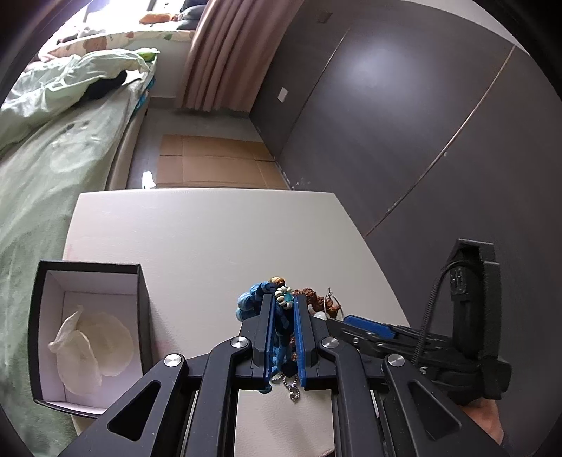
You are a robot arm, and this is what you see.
How far away does the point at [447, 187] sit from the point where this was shot, in metres?
about 0.469 m
Between the spot located at [421, 123] and the white table located at [210, 239], what's the distance, in metres?
about 0.686 m
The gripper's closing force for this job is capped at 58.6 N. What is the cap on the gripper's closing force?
58.6 N
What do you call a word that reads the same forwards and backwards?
A palindrome
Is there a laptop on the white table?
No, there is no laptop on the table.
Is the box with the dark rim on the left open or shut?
The box is open, with its inside showing.
Can you tell me which is farther away, the point at [439, 140] or the white table located at [210, 239]?
the point at [439, 140]
Depth of the spot located at [421, 123] from the viewer, in metres?
about 0.495 m
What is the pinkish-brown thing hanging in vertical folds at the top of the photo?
It is a curtain.
